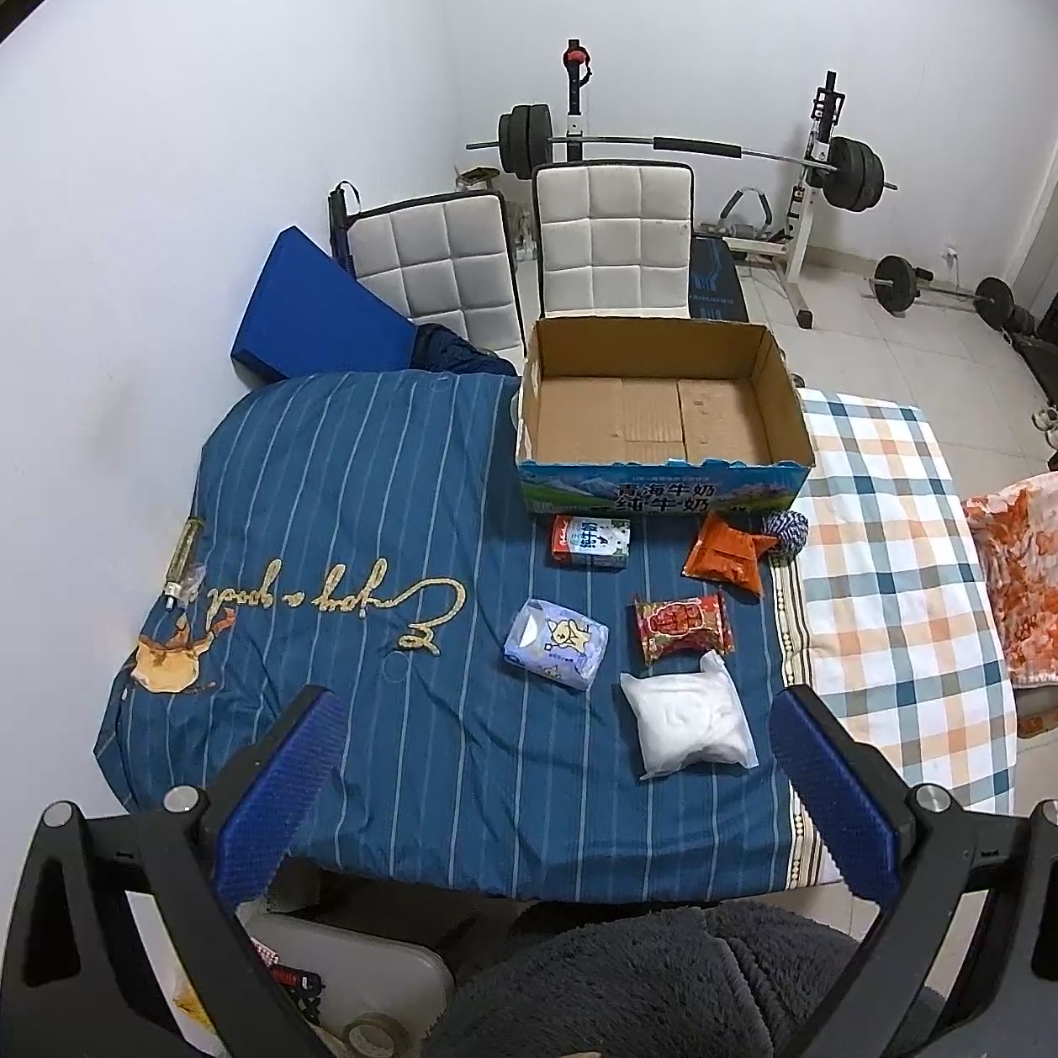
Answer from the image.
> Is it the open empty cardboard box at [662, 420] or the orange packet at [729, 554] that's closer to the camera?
The orange packet
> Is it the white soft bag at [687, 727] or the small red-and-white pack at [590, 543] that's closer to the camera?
The white soft bag
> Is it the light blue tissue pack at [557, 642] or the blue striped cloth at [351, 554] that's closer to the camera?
The light blue tissue pack
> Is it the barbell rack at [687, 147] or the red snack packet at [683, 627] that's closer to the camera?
The red snack packet
